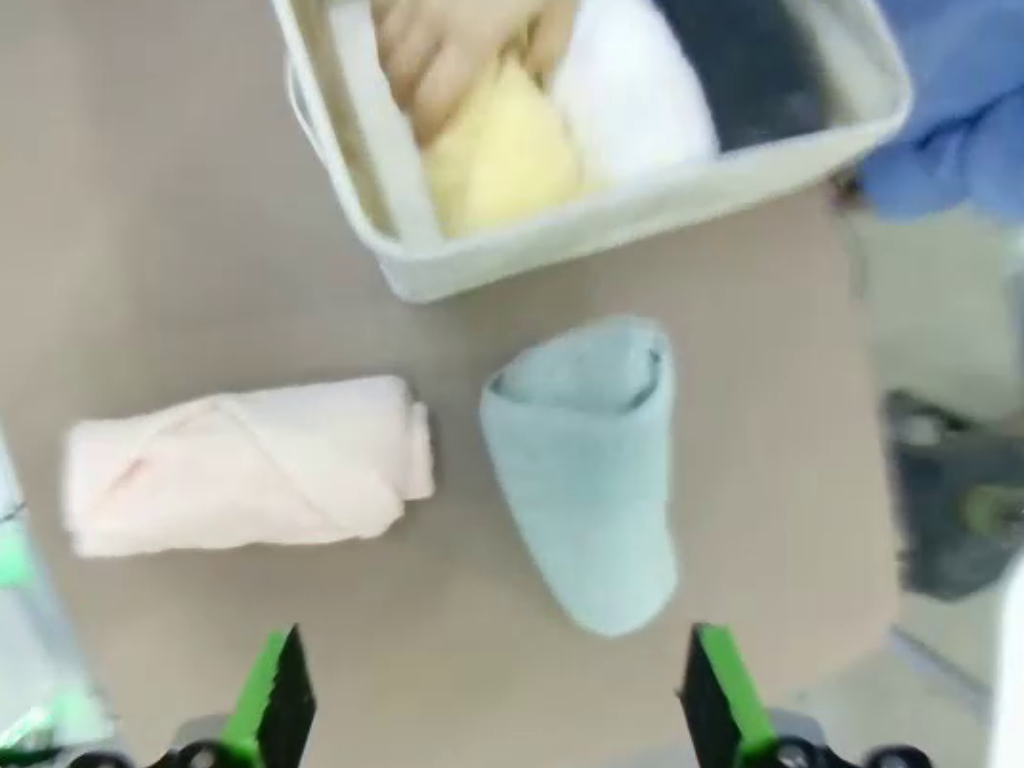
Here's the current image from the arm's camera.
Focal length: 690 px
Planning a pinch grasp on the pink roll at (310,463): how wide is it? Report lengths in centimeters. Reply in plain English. The width of the pink roll at (310,463) is 8.0 centimeters.
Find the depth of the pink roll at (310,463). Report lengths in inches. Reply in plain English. Looking through the camera, the pink roll at (310,463) is about 13.6 inches away.
